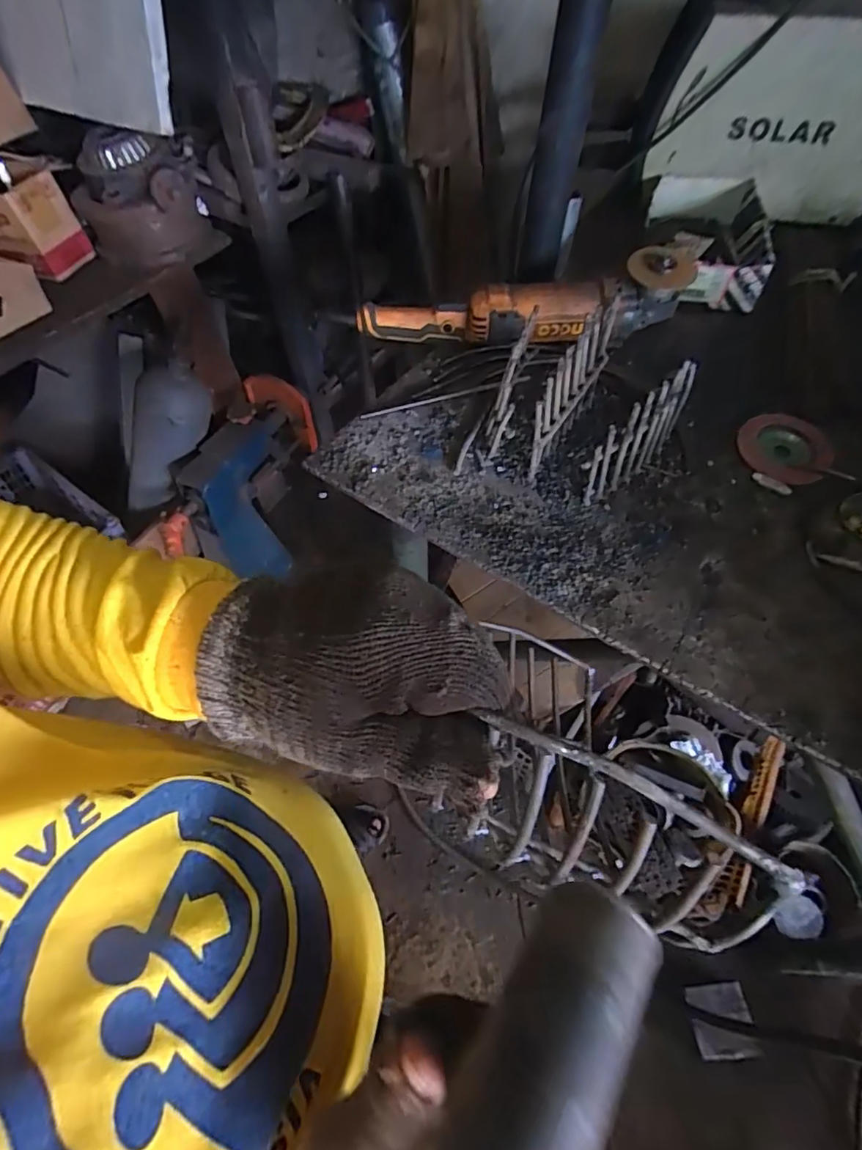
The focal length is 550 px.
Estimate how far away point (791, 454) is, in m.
0.564
